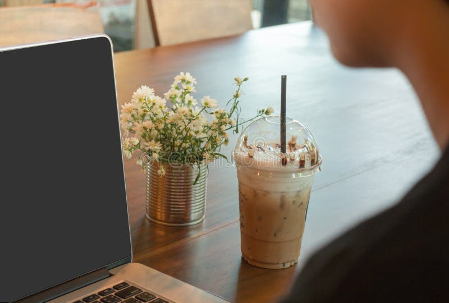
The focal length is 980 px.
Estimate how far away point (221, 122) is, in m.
1.148
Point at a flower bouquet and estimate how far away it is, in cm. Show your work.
Location: (178, 139)
Endpoints: (147, 216), (237, 77)
Span in the image = √((237 − 147)² + (216 − 77)²) = 166 px
Real span ≈ 19.4 cm
Distance from the camera = focal length × real span / span in the image = 980 × 19.4 / 166 = 114.5 cm
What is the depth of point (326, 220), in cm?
119.9
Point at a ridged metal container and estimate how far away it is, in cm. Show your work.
Location: (175, 194)
Endpoints: (155, 161), (189, 224)
Span in the image = √((189 − 155)² + (224 − 161)²) = 72 px
Real span ≈ 8.5 cm
Distance from the camera = focal length × real span / span in the image = 980 × 8.5 / 72 = 115.7 cm
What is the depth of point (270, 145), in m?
1.092
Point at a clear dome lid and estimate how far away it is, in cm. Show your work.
Location: (269, 147)
Endpoints: (238, 140), (320, 155)
Span in the image = √((320 − 238)² + (155 − 140)²) = 83 px
Real span ≈ 9.2 cm
Distance from the camera = focal length × real span / span in the image = 980 × 9.2 / 83 = 108.6 cm
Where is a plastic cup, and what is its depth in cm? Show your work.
Location: (274, 190)
Endpoints: (269, 267), (278, 117)
Span in the image = √((278 − 269)² + (267 − 117)²) = 150 px
Real span ≈ 16.6 cm
Distance from the camera = focal length × real span / span in the image = 980 × 16.6 / 150 = 108.5 cm
